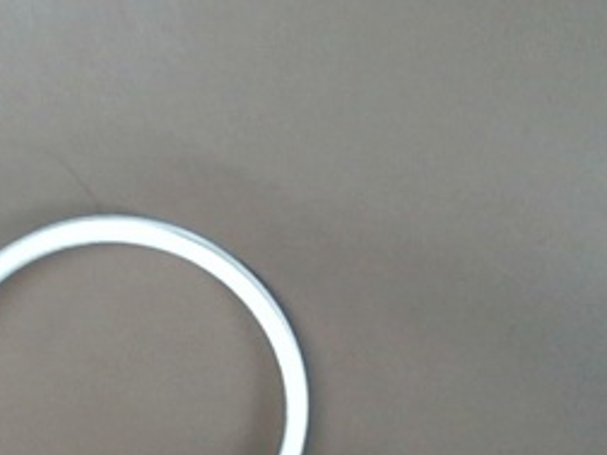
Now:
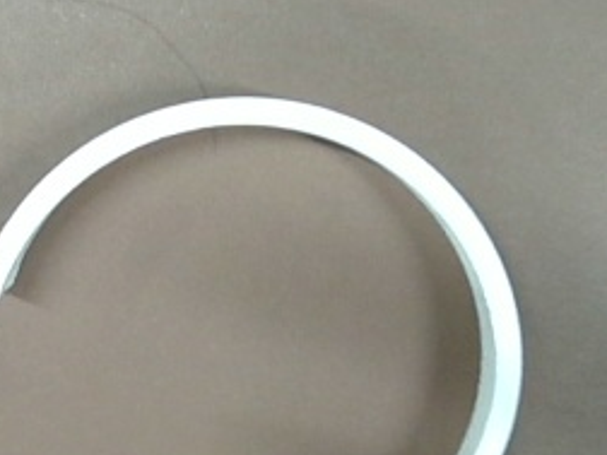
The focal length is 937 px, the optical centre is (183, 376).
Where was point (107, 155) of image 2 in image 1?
[31, 253]
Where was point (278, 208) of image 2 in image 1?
[149, 293]
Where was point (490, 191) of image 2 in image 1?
[296, 289]
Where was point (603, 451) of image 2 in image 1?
out of view
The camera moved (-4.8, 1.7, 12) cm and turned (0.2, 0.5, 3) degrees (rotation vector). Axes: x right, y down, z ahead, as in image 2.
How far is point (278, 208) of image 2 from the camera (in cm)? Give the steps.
Match in image 1: (149, 293)
Lens distortion: small
Corrected for the turn = (149, 293) rotated by (-0.2, -0.5, -3) degrees = (137, 298)
Disparity in x = 137 - 278 = -141 px
Pixels from centre = 137 - 183 = -46 px
Depth = (focal length · move right - pixels from centre · move ahead) / disparity = (937 · (-4.8) - (-46) · 12) / (-141) = (-4497.6 - (-552)) / (-141) = -3945.6 / (-141) = 28.0 cm
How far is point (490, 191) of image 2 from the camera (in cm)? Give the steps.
Match in image 1: (296, 289)
Lens distortion: small
Corrected for the turn = (296, 289) rotated by (-0.2, -0.5, -3) degrees = (283, 287)
Disparity in x = 283 - 490 = -207 px
Pixels from centre = 283 - 183 = 100 px
Depth = (focal length · move right - pixels from centre · move ahead) / disparity = (937 · (-4.8) - 100 · 12) / (-207) = (-4497.6 - 1200) / (-207) = -5697.6 / (-207) = 27.5 cm
